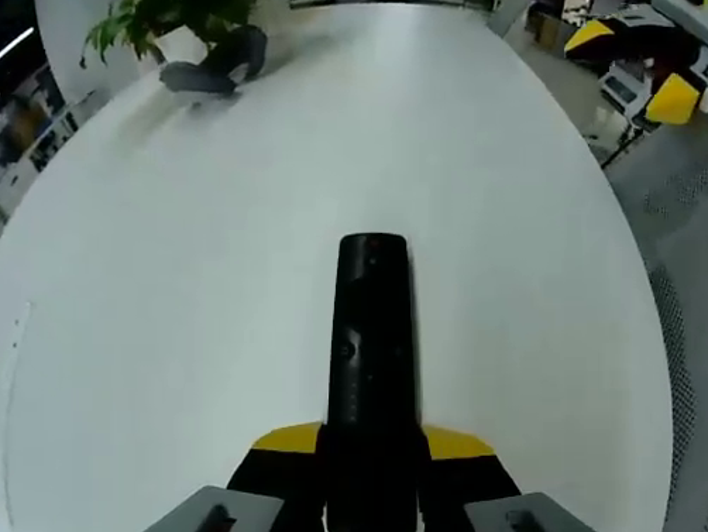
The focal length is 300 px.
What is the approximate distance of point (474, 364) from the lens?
13.2 cm

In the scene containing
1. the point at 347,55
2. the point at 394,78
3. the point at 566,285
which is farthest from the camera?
the point at 347,55

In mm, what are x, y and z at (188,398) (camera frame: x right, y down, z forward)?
(-92, 70, 133)

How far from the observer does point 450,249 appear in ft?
0.56

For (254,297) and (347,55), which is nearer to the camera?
(254,297)

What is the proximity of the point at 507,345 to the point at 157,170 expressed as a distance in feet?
1.15

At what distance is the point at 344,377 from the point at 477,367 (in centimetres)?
6.6

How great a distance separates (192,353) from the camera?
0.483 ft

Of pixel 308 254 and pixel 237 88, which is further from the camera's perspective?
pixel 237 88

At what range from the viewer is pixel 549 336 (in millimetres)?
135

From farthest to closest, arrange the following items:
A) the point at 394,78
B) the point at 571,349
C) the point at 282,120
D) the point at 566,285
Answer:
1. the point at 394,78
2. the point at 282,120
3. the point at 566,285
4. the point at 571,349

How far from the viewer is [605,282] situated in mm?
147

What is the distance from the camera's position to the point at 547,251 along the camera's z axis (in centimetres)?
16.4

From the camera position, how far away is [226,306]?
0.16 metres

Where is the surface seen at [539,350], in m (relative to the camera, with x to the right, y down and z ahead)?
(0.098, 0.044, 0.131)

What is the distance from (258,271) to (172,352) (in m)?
0.07

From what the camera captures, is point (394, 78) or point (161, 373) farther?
point (394, 78)

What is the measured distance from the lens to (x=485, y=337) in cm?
13.9

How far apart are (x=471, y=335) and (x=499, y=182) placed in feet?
0.42

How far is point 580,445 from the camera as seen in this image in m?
0.10

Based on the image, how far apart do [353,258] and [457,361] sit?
7.2cm

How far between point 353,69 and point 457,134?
20.8 centimetres

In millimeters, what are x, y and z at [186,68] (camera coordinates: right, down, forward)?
(-208, -240, 261)
